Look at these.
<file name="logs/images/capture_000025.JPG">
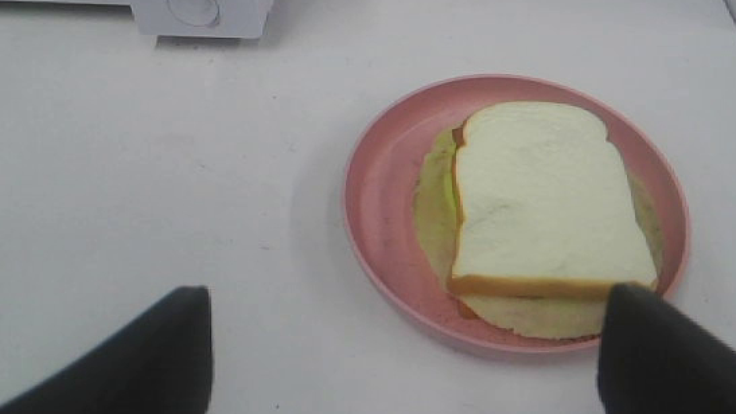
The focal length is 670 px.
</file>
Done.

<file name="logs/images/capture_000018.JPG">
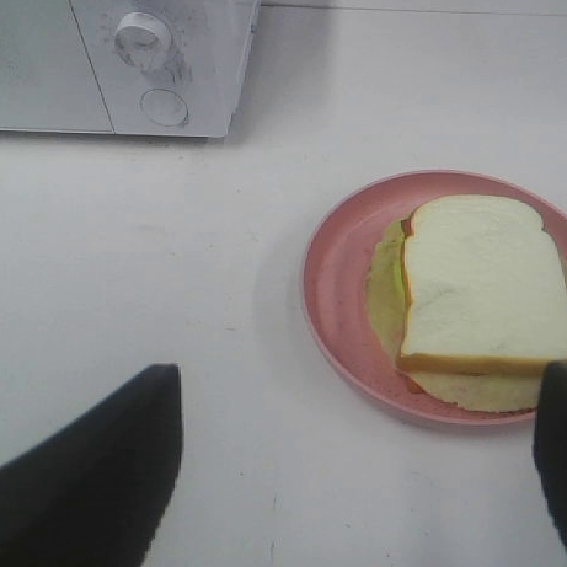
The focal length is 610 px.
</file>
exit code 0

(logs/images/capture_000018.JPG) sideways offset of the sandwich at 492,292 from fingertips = Right by 0.085 m
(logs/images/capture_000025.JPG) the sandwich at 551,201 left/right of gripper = Right
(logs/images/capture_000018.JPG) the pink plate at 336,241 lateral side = Left
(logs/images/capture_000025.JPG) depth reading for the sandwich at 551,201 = 0.376 m
